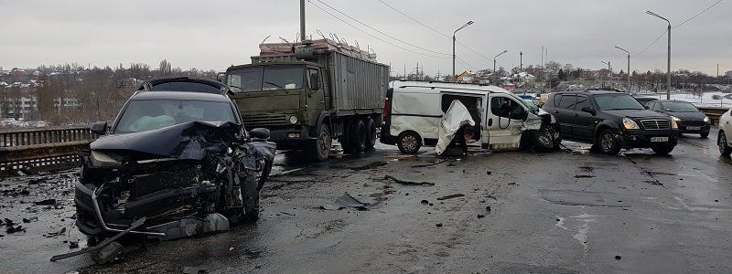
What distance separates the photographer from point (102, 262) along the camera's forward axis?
16.4 ft

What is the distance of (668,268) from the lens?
4852mm

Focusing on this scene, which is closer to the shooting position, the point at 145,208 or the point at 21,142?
the point at 145,208

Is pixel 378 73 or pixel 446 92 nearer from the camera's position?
pixel 446 92

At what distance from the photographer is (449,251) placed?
17.8 ft

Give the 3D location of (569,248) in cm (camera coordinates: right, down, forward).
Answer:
(203, 112, 552)

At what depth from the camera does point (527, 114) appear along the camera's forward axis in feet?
51.7

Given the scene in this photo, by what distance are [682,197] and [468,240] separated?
4.66 meters

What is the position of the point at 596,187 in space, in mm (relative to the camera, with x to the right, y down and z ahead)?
(3979, 878, 9570)

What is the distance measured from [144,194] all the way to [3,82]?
44707 mm

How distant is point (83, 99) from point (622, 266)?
142ft

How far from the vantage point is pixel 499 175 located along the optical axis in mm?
11156

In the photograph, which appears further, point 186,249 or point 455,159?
point 455,159

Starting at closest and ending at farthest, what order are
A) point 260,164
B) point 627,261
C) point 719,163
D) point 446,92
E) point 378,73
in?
point 627,261, point 260,164, point 719,163, point 446,92, point 378,73

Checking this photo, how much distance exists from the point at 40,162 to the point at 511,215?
10.5 m

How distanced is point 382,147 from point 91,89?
29138mm

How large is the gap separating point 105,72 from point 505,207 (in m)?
35.4

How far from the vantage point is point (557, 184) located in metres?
10.0

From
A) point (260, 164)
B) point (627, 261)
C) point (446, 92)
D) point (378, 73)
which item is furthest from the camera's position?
point (378, 73)

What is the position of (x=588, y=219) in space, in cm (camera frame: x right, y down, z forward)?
(280, 104, 696)

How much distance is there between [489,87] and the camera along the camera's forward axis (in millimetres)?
17156

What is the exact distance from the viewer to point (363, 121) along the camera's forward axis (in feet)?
58.1

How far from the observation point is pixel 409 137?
52.1 ft
